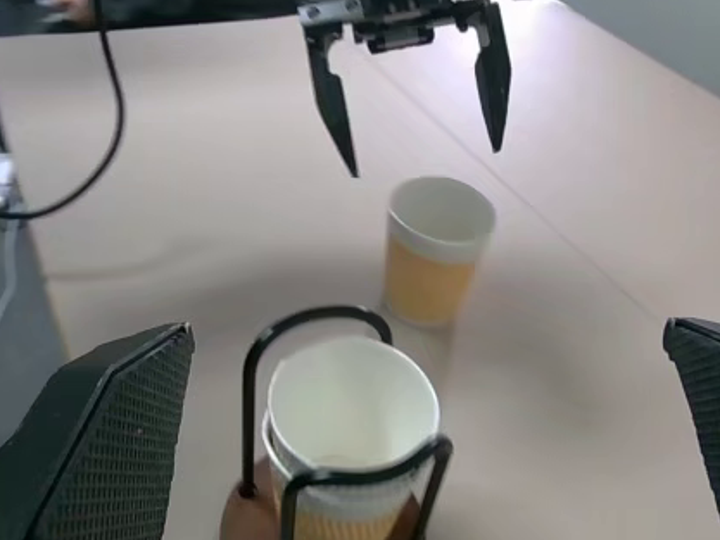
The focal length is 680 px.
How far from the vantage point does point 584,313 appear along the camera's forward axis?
1.661 feet

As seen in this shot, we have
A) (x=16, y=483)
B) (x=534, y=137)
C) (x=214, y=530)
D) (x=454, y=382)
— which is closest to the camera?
(x=16, y=483)

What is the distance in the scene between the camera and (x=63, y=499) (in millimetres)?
63

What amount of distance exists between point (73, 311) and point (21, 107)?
0.841 feet

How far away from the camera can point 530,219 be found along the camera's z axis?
1.920ft

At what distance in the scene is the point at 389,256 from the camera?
1.491 ft

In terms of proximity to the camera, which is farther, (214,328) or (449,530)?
(214,328)

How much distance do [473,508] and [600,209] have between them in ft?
1.10

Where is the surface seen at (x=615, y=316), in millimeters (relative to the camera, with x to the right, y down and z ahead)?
(190, 35, 509)

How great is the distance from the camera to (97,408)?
73 mm

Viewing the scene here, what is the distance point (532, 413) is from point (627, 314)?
137 millimetres

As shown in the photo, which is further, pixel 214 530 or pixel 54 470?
pixel 214 530

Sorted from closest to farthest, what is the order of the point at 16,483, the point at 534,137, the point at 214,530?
the point at 16,483 → the point at 214,530 → the point at 534,137

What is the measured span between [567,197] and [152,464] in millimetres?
581

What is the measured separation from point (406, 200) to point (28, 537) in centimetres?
40.3

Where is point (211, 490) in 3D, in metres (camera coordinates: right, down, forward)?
(-0.078, 0.117, 0.364)

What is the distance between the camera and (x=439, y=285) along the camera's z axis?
1.473 ft

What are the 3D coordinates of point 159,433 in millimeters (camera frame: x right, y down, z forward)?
(-26, 21, 89)

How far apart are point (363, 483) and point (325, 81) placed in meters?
0.21

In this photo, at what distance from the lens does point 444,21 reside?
350 millimetres

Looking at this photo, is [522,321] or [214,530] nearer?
[214,530]

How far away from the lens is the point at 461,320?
48.3 centimetres

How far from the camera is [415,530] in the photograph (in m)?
0.32
